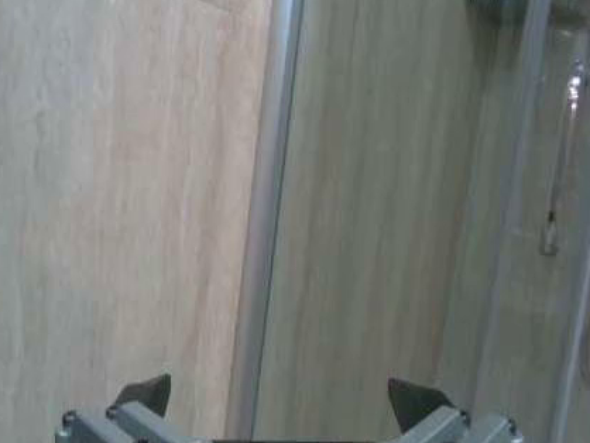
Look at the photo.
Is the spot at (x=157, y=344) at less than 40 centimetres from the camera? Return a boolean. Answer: false
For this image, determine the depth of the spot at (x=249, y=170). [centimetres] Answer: 75.3 centimetres
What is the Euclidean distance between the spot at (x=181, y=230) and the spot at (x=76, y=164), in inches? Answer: 6.7 inches
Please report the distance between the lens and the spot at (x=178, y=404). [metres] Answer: 0.718 metres
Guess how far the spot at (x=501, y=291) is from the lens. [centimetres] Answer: 53.8 centimetres
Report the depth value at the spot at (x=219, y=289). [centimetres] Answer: 74.4 centimetres
